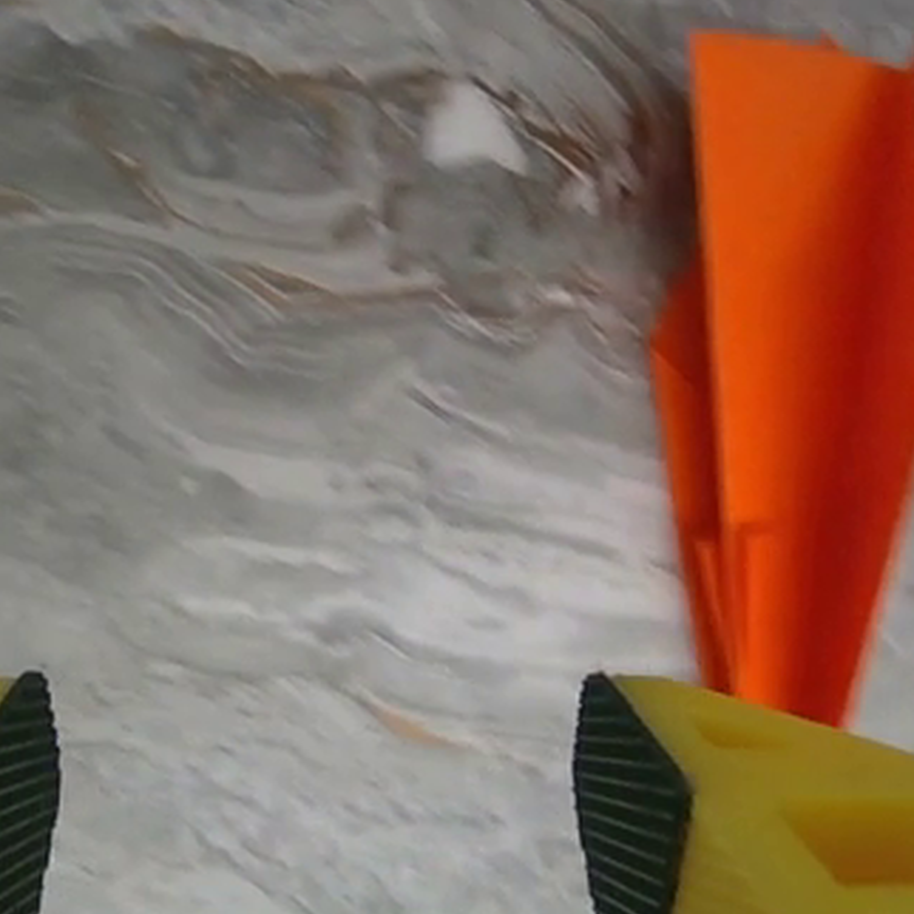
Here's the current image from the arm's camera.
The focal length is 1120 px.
<question>Given the gripper's current pointing direction, how far ahead of the fingertips is the paper plane?
A. 0.13 m
B. 0.07 m
C. 0.24 m</question>
<answer>A</answer>
<question>How far should the hand move laterally to line up with the paper plane?
A. 0.10 m to the left
B. 0.10 m to the right</question>
<answer>B</answer>
